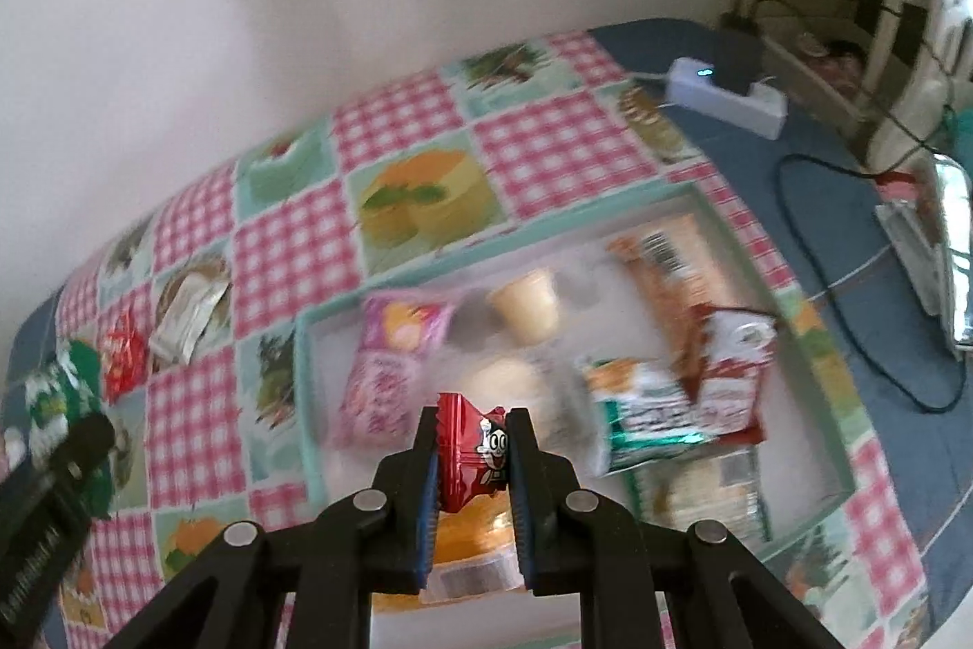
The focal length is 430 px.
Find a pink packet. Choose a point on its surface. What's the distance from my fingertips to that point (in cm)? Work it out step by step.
Where the fingertips would meet: at (472, 424), depth ≈ 12.9 cm
Pink packet: at (406, 323), depth ≈ 24.0 cm
Ahead = object depth - fingertip depth = 24.0 - 12.9 = 11.1 cm
Right of the fingertips ≈ -3.7 cm
Down from the fingertips ≈ -2.7 cm
Distance = sqrt(ahead^2 + right^2 + down^2) = sqrt(11.1^2 + (-3.7)^2 + (-2.7)^2) = 12.0 cm
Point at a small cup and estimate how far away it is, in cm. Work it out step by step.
Position in the image: (525, 302)
Opposite edges: (516, 279), (547, 339)
Size in the image = sqrt((547 - 516)^2 + (339 - 279)^2) = 68 px
Actual size ≈ 3.8 cm
Distance from the camera = focal length * actual size / size in the image = 430 * 3.8 / 68 = 24.0 cm
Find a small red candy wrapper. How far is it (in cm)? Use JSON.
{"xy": [471, 436], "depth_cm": 9.9}
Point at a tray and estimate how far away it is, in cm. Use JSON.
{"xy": [805, 464], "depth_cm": 18.0}
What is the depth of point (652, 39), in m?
0.385
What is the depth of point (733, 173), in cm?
28.5
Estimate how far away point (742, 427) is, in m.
0.186
